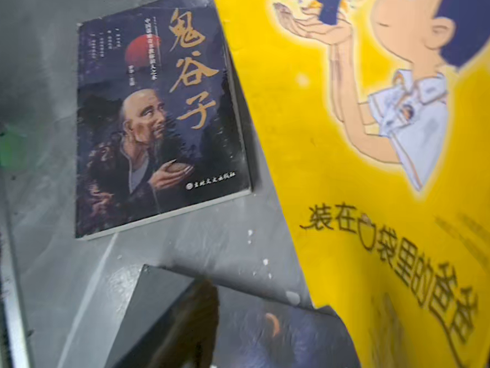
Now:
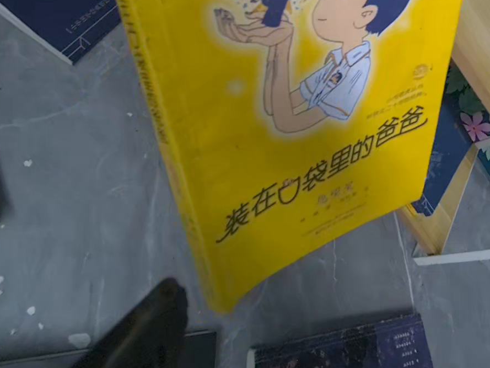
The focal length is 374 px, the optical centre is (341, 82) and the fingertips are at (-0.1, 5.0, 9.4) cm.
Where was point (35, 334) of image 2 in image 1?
[266, 280]
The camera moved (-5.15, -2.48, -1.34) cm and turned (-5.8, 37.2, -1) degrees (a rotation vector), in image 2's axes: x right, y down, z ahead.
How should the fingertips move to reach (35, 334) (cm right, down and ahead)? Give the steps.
Match in image 1: (266, 280)
Lens distortion: small
Without the rotation = (266, 280) rotated by (5.8, -37.2, 1) degrees = (-70, 306)
Shift in x = -70 - 35 = -105 px
Pixels from centre = -70 - 341 = -411 px
Depth = (focal length * move right - pixels from centre * move ahead) / shift = (374 * (-5.15) - (-411) * (-1.34)) / (-105) = (-1926.1 - 550.74) / (-105) = -2476.84 / (-105) = 23.6 cm
Right of the camera: about -19.5 cm
Down from the camera: about 15.0 cm
From the fingertips = (right, down, depth) - fingertips = (-19.5, 15.0, 23.6) - (-0.1, 5.0, 9.4) = (-19.4, 10.0, 14.2) cm
Between the fingers? no
